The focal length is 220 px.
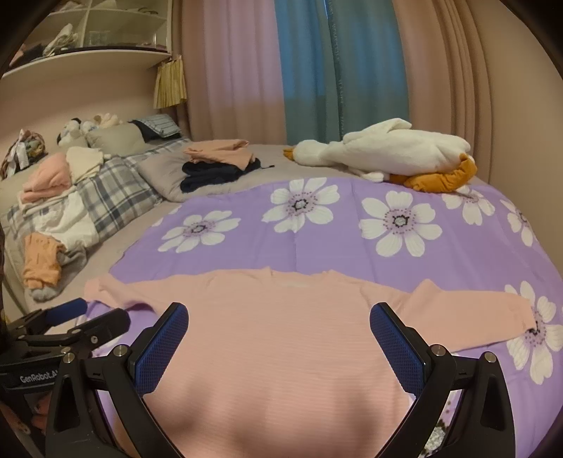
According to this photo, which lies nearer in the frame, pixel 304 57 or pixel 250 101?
pixel 304 57

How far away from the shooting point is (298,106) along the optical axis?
1.229 m

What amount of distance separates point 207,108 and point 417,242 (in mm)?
1641

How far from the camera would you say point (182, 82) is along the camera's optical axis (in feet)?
3.762

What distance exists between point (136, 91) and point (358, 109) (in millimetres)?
1633

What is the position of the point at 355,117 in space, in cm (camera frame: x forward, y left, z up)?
(114.8, -47.1, 78.0)

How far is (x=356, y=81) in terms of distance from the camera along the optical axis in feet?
3.287

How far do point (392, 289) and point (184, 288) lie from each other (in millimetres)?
400

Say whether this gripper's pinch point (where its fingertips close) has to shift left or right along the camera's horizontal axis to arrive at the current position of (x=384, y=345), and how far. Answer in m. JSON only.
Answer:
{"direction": "right", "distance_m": 0.050}

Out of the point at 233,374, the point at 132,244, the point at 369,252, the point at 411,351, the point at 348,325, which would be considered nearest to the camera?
the point at 411,351

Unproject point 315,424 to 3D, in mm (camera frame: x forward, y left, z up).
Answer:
(180, -39, -207)

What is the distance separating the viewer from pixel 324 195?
2.094 ft

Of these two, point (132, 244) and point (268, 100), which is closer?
point (132, 244)

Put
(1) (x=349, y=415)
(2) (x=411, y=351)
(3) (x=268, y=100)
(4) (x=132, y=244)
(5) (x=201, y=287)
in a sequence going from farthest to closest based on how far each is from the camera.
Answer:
(3) (x=268, y=100) → (4) (x=132, y=244) → (5) (x=201, y=287) → (1) (x=349, y=415) → (2) (x=411, y=351)

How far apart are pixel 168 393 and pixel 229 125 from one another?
1.620m

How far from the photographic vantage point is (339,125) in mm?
1214

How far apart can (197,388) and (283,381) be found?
0.381 ft

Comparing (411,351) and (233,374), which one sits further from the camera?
(233,374)

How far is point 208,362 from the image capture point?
0.264 m

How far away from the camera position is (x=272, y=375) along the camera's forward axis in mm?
244

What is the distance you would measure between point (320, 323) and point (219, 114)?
160.1 cm

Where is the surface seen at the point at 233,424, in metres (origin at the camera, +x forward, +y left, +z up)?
(0.185, 0.056, -0.215)

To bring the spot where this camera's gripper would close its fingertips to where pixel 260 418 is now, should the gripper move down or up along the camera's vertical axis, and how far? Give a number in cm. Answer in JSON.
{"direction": "down", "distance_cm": 17.1}

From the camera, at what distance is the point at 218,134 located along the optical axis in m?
1.456

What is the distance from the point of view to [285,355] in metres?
0.270

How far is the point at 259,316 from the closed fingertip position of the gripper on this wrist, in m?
0.224

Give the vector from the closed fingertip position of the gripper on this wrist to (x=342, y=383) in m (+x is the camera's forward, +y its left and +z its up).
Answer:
(0.093, -0.076, -0.140)
